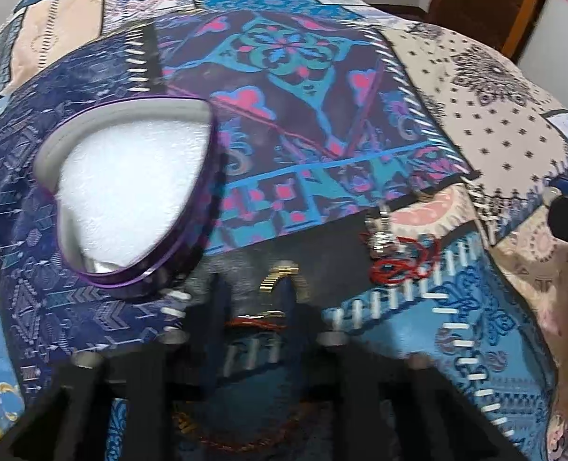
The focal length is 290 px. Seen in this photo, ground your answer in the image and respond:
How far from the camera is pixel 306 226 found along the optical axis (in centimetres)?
14.2

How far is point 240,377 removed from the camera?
0.102m

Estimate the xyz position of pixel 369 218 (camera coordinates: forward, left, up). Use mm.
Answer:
(150, -46, 6)

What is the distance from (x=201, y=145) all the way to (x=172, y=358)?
8.9cm

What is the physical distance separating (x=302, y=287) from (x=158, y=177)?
0.080 meters

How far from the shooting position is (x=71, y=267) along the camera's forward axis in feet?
0.279

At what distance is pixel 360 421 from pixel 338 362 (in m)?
0.023

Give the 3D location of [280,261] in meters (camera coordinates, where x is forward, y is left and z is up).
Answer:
(0.131, 0.001, -0.014)

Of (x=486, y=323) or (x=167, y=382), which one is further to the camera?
(x=486, y=323)

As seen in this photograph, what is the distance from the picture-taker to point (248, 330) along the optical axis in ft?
0.375

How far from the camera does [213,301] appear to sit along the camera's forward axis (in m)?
0.102

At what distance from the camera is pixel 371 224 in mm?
148

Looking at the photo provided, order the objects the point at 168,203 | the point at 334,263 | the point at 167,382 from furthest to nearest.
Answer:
the point at 334,263
the point at 168,203
the point at 167,382

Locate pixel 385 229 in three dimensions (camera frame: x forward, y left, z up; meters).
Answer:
(0.147, -0.054, 0.000)

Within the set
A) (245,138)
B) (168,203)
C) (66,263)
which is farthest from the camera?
(245,138)

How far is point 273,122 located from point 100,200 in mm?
109

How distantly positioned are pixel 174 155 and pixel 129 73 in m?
0.105

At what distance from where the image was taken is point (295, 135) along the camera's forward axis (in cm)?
16.7

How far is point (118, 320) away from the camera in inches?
4.19

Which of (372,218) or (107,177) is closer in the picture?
(107,177)

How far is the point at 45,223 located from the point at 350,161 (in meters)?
0.185

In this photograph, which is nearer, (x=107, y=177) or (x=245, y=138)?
(x=107, y=177)

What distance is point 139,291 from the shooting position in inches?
4.31
